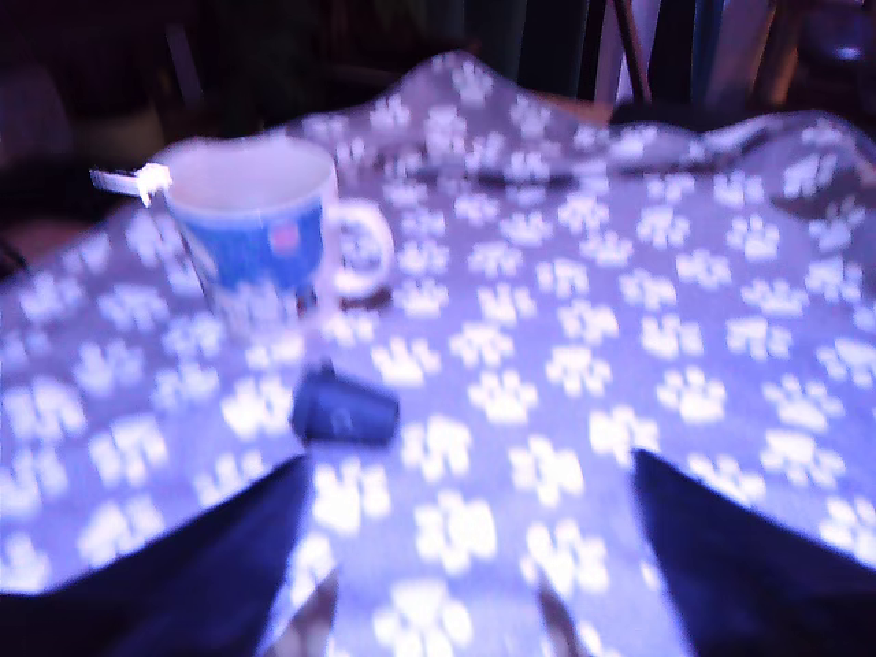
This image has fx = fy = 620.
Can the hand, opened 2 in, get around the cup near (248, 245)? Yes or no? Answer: No
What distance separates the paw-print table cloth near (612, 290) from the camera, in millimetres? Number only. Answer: 360
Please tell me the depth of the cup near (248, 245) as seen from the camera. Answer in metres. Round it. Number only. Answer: 0.28
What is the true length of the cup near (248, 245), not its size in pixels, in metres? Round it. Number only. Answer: 0.11
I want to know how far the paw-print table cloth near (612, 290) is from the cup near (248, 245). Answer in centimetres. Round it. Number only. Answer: 20
